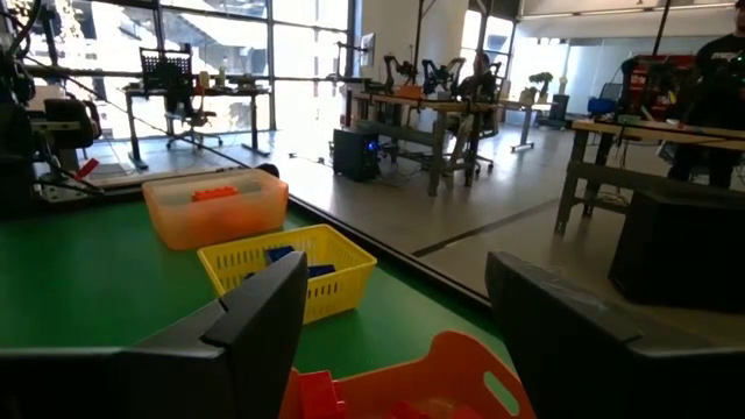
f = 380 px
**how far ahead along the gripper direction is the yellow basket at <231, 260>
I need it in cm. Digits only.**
26.6

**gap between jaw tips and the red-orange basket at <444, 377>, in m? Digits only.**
0.208

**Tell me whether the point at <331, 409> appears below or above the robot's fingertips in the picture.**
below

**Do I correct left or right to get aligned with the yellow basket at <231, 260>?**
left

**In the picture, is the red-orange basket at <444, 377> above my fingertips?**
no

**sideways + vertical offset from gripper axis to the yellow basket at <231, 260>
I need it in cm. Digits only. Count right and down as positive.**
(-16.0, 13.8)

